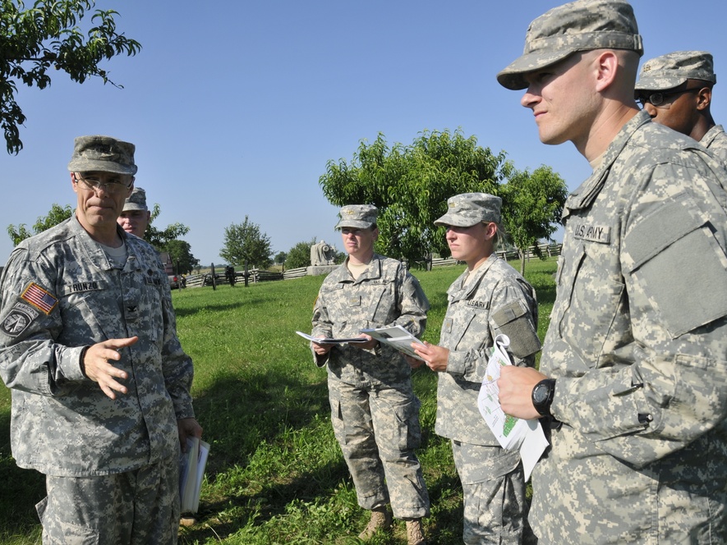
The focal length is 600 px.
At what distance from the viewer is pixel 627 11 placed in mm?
1559

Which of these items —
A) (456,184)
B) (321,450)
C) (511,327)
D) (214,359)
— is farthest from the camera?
(456,184)

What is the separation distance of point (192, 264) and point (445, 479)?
58.8 m

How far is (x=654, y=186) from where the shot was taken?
136 centimetres

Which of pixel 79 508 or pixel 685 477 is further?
pixel 79 508

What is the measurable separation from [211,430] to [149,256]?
3.18m

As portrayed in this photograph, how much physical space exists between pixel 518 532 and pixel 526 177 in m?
20.2

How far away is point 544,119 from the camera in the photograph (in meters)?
1.64

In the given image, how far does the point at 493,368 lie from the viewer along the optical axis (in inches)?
79.5

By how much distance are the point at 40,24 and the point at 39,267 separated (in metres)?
2.83

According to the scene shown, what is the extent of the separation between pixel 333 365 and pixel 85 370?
6.89ft

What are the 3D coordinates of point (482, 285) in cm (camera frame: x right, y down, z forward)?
(67, 7, 334)

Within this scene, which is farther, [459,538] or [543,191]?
[543,191]

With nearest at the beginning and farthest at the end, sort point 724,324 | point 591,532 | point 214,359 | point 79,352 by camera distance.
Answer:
point 724,324 → point 591,532 → point 79,352 → point 214,359

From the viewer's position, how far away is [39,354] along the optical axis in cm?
233

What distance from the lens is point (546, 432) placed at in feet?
5.77

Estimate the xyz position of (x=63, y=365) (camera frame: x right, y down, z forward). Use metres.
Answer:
(-1.16, 0.36, 2.31)

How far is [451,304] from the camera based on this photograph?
357 centimetres

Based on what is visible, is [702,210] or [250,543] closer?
[702,210]

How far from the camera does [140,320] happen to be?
2.75m

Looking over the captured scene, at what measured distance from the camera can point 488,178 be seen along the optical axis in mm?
12644

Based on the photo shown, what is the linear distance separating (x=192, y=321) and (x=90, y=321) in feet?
35.9

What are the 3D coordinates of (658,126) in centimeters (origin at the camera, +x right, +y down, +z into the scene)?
(76, -38, 153)
